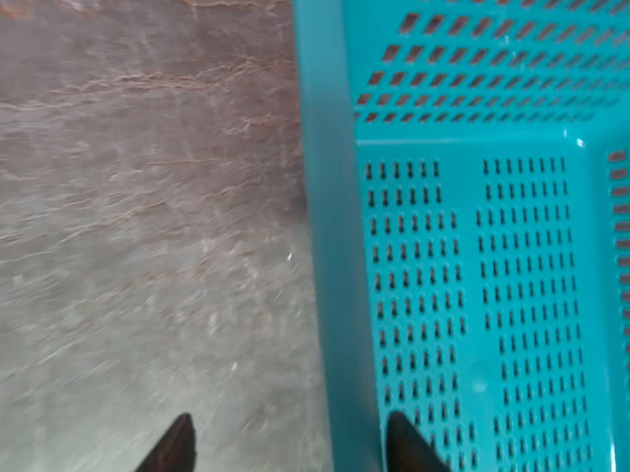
is the gripper right of the basket @ (323, 212)
(A) Yes
(B) No
B
Per the end effector's camera, does it need to go up or down to point at the basket @ (323, 212)?
(A) down
(B) up
B
In gripper-forward terms, how far away is the basket @ (323, 212) from the tips? (Unit: millimetres)
15 mm.
